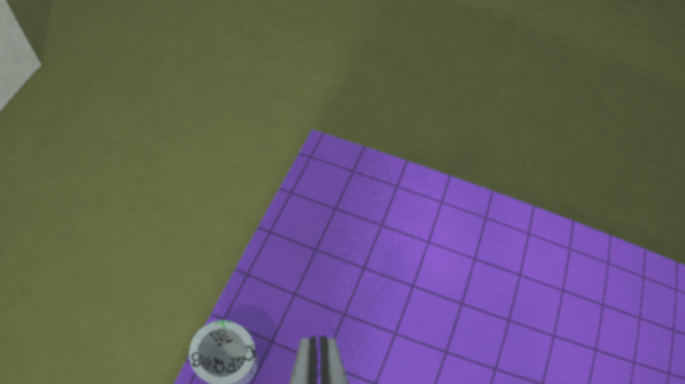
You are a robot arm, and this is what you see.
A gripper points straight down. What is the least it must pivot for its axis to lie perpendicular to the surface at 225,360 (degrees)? 0 degrees
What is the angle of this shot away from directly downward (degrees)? 32 degrees
